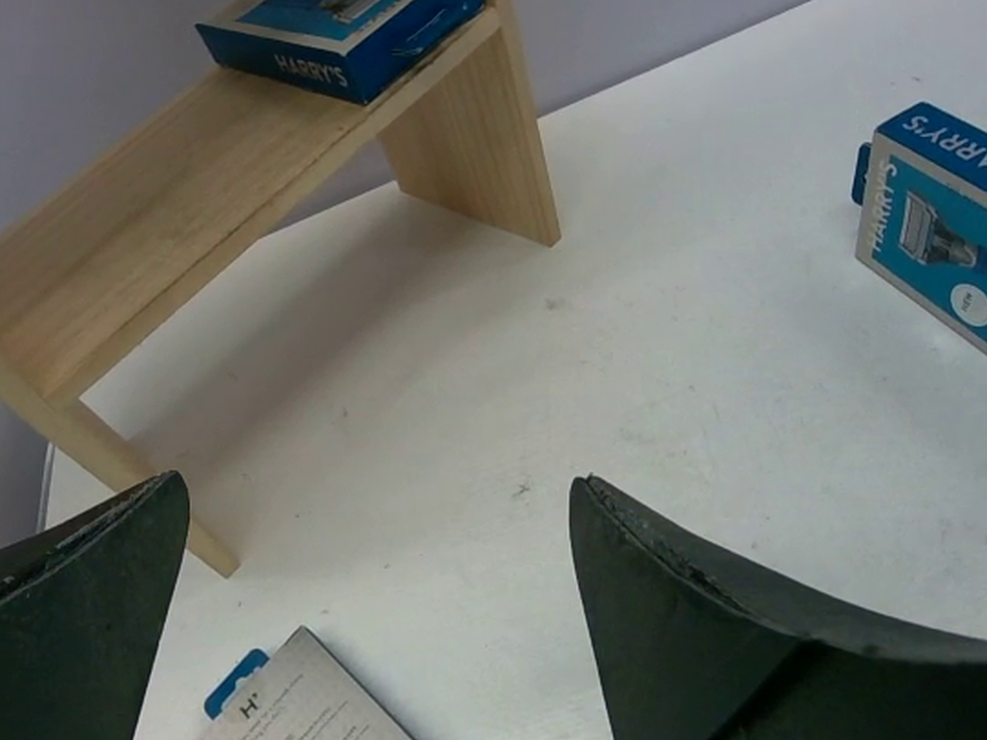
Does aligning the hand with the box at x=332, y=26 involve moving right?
nope

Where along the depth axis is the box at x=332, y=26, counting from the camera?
0.445m or so.

